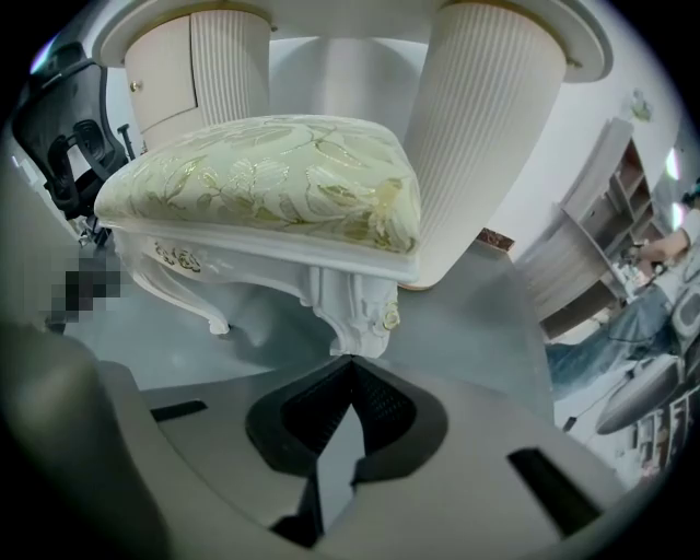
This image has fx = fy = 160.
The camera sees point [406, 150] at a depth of 218 mm.
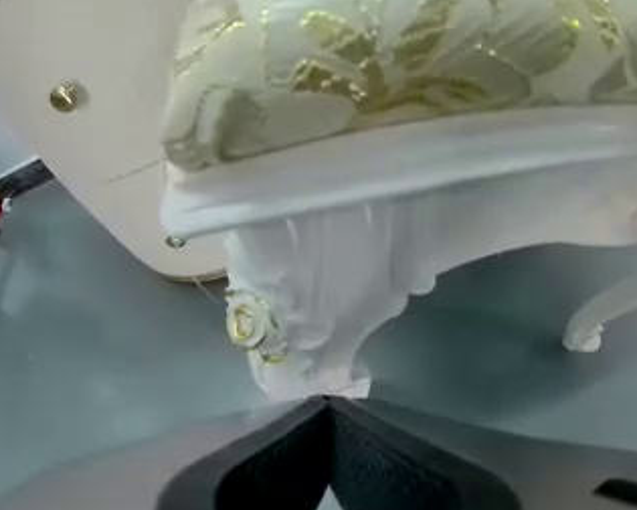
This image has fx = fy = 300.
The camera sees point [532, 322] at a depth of 386 mm.
